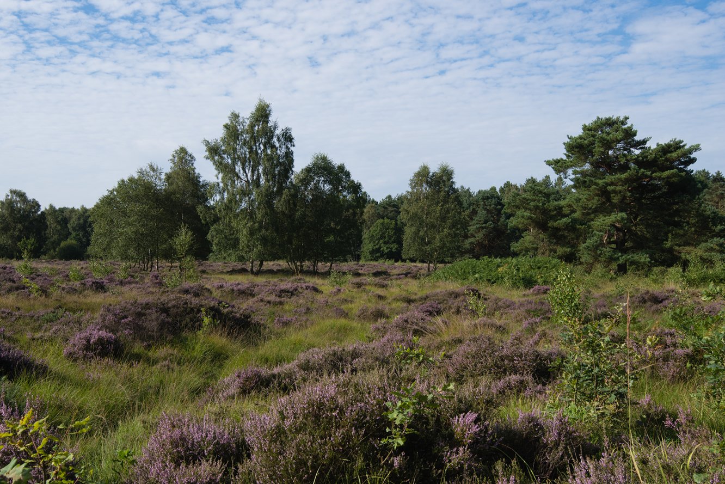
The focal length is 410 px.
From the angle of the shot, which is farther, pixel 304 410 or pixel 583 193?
pixel 583 193

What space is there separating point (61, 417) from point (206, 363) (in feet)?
8.88

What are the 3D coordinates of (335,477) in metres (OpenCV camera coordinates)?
(-0.15, 1.32, 2.27)

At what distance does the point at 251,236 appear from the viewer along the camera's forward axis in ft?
96.6

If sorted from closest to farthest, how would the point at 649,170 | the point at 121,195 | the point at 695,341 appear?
the point at 695,341
the point at 649,170
the point at 121,195

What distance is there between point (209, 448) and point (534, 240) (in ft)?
106

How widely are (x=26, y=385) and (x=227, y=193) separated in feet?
90.0

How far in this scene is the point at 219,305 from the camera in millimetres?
9797

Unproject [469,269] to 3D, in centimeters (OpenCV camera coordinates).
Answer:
(633, 160, 2388)

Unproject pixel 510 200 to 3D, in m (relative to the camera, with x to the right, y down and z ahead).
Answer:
(10.92, -3.06, 29.97)

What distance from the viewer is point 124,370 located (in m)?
5.30

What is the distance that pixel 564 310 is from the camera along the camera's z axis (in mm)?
4398

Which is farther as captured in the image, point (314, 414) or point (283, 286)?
point (283, 286)

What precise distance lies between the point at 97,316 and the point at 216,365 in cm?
326

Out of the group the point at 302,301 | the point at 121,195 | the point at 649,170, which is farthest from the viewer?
the point at 121,195

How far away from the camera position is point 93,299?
10.8m

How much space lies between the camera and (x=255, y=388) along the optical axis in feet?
15.2

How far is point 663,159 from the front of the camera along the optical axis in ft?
75.7

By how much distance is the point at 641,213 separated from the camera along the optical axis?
2409cm

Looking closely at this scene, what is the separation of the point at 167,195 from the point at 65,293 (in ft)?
88.0

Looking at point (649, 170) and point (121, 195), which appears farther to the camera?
point (121, 195)

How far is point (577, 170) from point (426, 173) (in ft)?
50.3

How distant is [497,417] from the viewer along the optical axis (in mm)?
3033
